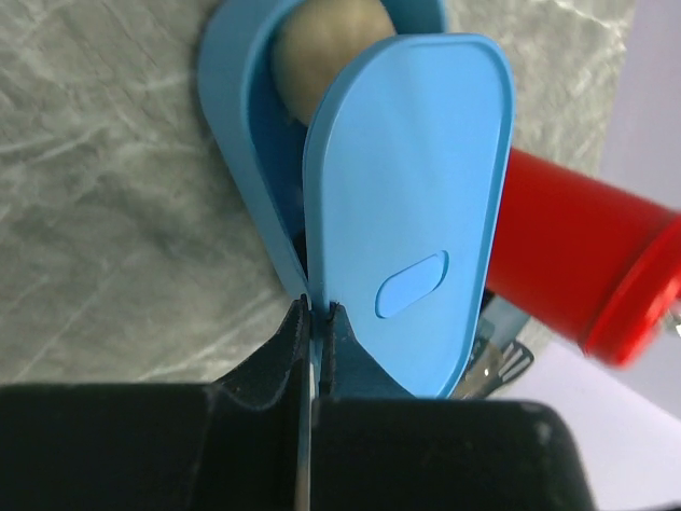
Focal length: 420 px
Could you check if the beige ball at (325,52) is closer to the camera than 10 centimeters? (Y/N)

N

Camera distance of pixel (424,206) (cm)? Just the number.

16.2

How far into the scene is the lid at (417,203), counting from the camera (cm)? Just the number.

15.9

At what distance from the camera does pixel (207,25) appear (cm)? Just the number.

15.7

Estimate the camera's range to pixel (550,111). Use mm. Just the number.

371

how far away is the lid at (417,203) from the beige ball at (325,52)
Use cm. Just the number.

6.7

